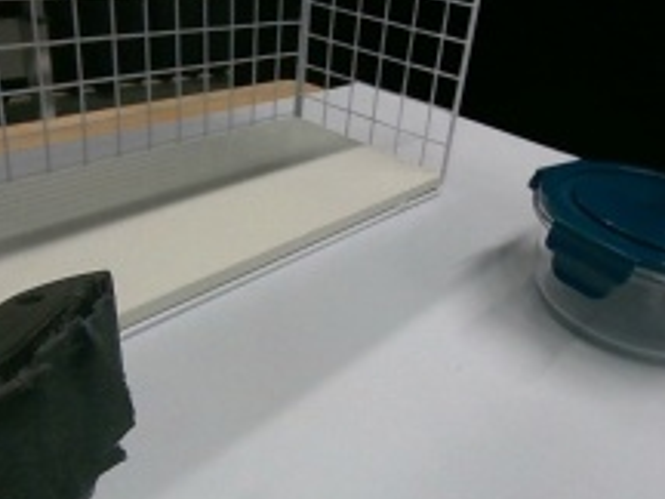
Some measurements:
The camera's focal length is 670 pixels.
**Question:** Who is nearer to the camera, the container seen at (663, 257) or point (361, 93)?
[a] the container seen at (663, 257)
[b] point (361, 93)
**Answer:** a

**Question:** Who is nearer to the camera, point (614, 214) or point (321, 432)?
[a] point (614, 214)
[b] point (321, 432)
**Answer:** b

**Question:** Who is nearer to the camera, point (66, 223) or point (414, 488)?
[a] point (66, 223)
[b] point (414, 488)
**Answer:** b

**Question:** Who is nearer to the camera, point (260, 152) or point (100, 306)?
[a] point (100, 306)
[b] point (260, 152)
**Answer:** a

